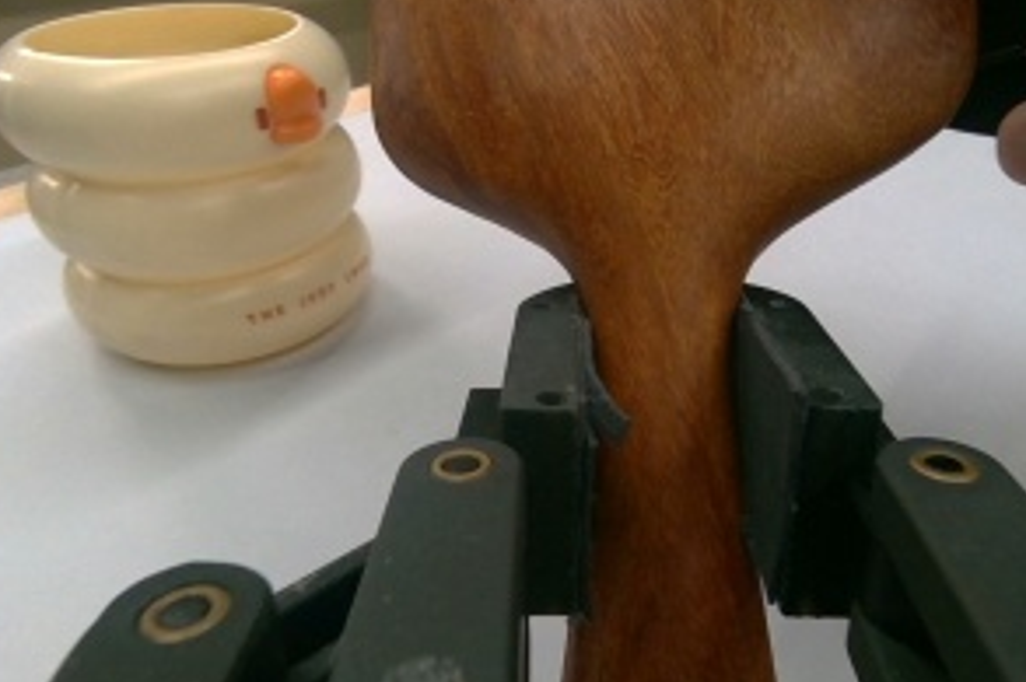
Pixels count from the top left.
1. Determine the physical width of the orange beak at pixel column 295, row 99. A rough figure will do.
16 mm
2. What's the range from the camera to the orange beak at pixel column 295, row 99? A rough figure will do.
218 mm
